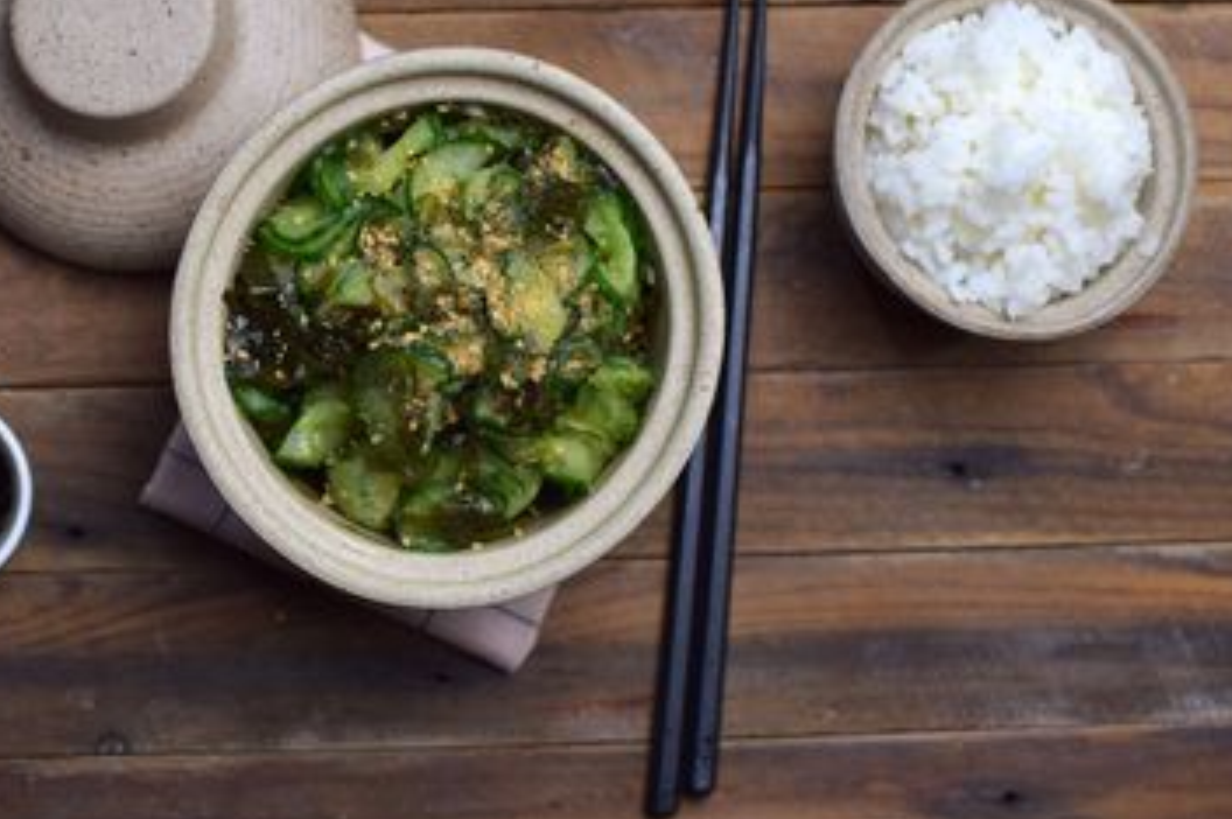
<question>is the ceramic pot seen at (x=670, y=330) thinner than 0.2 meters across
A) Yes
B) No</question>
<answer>A</answer>
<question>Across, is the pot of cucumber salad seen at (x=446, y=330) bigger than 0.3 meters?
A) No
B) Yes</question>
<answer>A</answer>
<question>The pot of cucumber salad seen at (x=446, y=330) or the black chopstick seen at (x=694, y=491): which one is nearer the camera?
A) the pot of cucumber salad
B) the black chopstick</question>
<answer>A</answer>
